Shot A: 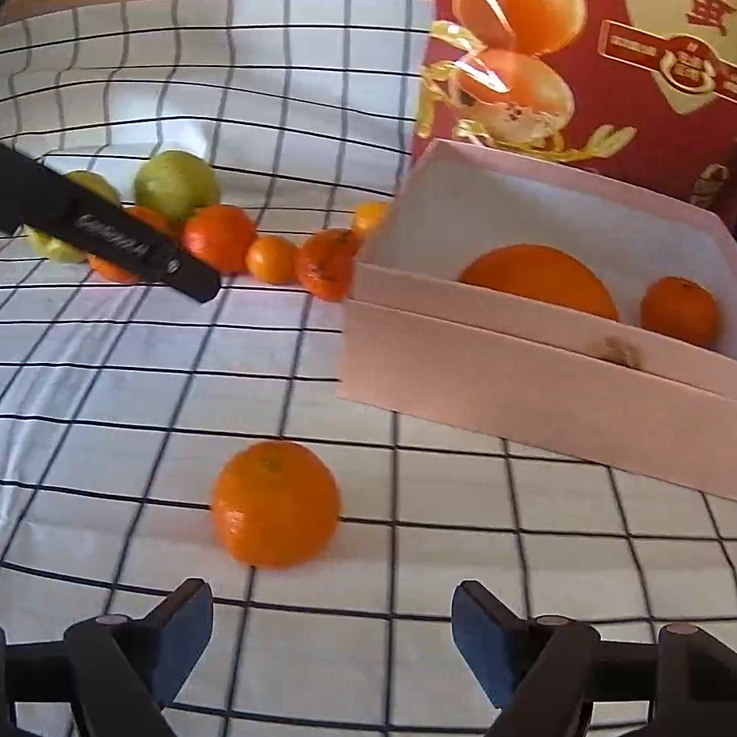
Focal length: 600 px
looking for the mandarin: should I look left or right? right
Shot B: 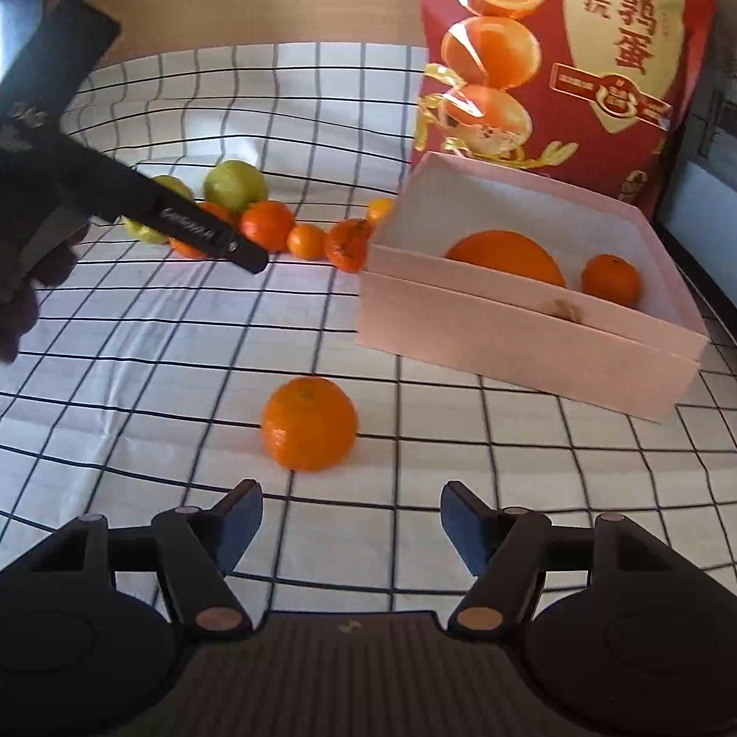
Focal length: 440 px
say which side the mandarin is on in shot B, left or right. right
